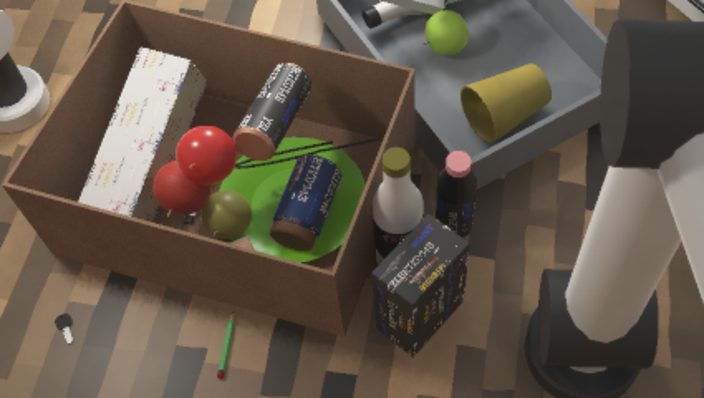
Operator: Depth to the cup located at (x=504, y=100), please. Give it in centimetres.
Robot: 119.0
Operator: Of the two, the point at (x=540, y=191) and the point at (x=414, y=218), which one is farther back?
Robot: point at (x=540, y=191)
Operator: need distance the point at (x=489, y=209) to the point at (x=535, y=95)
Give it in centimetres.
Robot: 17.1
